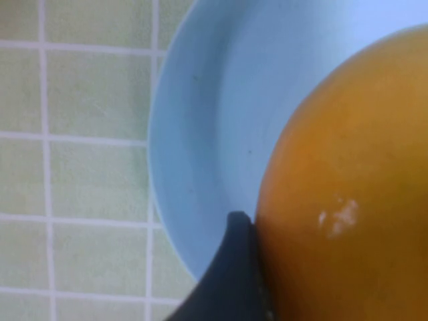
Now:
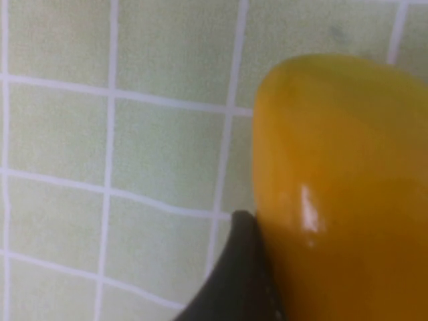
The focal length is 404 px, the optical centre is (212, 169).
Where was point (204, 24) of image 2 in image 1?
out of view
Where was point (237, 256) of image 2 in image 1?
on the gripper
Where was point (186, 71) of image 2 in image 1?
out of view
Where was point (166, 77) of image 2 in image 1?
out of view
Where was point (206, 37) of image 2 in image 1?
out of view
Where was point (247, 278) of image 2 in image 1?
on the gripper
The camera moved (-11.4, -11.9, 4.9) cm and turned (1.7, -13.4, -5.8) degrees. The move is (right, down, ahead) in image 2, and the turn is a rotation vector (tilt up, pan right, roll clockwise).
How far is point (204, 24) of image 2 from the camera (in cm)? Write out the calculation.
In image 1: out of view, so can't triangulate
Estimated depth ≈ 17.7 cm
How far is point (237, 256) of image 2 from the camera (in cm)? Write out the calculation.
In image 1: it moves with the camera, so can't triangulate
Estimated depth ≈ 8.8 cm
